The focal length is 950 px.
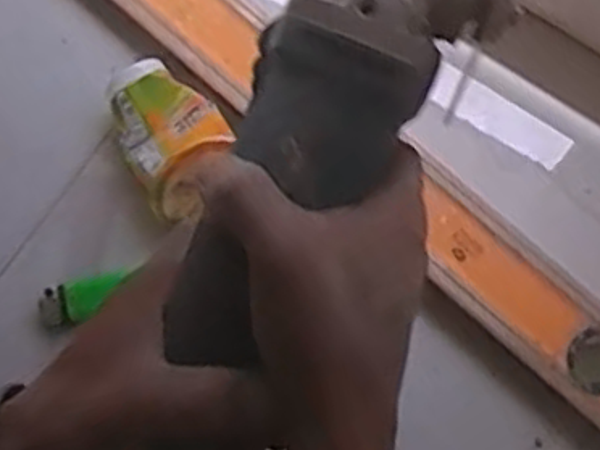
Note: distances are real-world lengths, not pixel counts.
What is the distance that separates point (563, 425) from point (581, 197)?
148mm

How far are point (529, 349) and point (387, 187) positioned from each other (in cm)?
23.2

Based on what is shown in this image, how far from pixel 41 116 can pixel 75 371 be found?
293mm

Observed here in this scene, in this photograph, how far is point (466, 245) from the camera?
1.904ft

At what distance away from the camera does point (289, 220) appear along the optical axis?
0.34 metres

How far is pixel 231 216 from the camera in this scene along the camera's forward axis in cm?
34.3

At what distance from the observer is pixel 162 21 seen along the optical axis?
0.61 m

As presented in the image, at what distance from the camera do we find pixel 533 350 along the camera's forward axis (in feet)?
1.85

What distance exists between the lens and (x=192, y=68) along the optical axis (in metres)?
0.62

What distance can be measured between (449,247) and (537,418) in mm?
117

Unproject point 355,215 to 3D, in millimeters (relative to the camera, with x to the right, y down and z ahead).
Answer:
(22, -4, 363)

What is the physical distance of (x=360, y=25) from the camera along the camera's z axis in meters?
0.35

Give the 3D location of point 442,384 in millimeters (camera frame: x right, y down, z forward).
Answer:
(89, 98, 586)

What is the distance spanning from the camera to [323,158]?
365mm

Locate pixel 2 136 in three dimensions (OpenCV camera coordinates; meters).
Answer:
(-0.191, -0.058, 0.629)

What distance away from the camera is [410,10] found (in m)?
0.35
